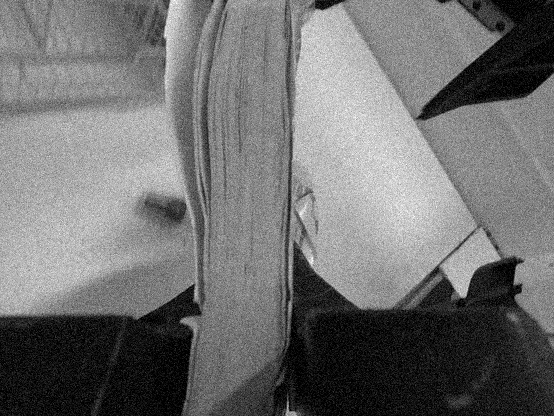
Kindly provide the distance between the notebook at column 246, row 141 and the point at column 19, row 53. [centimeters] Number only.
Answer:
38.5
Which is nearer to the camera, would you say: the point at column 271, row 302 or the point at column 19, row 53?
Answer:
point at column 271, row 302
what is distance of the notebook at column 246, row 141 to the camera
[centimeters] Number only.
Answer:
7.5
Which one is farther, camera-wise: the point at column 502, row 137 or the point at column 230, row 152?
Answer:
point at column 502, row 137
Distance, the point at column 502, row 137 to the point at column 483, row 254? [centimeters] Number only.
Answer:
20.9
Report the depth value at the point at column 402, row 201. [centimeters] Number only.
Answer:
60.8
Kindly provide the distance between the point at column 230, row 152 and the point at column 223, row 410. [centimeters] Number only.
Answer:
4.5
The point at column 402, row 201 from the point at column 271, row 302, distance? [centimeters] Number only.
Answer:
57.4
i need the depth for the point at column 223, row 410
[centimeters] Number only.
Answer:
6.2
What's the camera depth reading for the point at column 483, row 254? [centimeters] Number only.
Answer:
67.5
